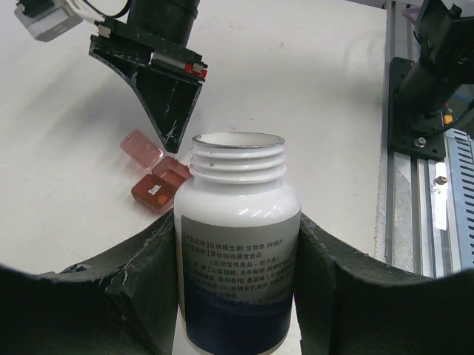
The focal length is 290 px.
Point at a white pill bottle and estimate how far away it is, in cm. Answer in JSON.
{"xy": [238, 212], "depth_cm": 9.5}
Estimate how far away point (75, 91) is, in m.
0.379
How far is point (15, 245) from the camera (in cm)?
26.8
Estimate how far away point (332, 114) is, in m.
0.394
